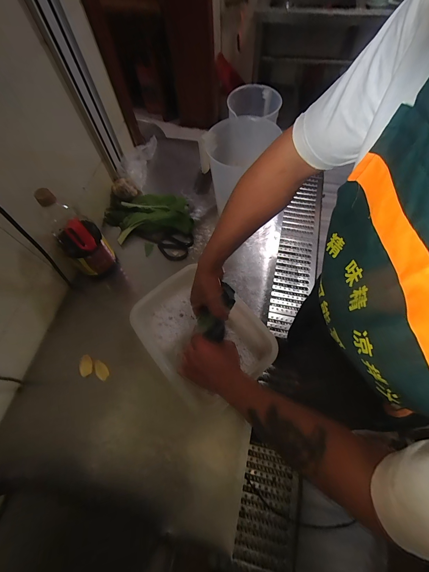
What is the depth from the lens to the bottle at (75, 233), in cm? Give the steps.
Edges: (43, 187), (103, 277)
Real size across the view ≈ 27.9 cm
Size in pixels = √((103 - 43)² + (277 - 187)²) = 108 px
Focal length ≈ 250 px
Depth = focal length · real size / size in pixels = 250 · 27.9 / 108 = 64.6 cm
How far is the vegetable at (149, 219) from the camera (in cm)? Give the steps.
Edges: (104, 222), (190, 211)
Real size across the view ≈ 28.7 cm
Size in pixels = √((190 - 104)² + (222 - 211)²) = 87 px
Depth = focal length · real size / size in pixels = 250 · 28.7 / 87 = 82.5 cm
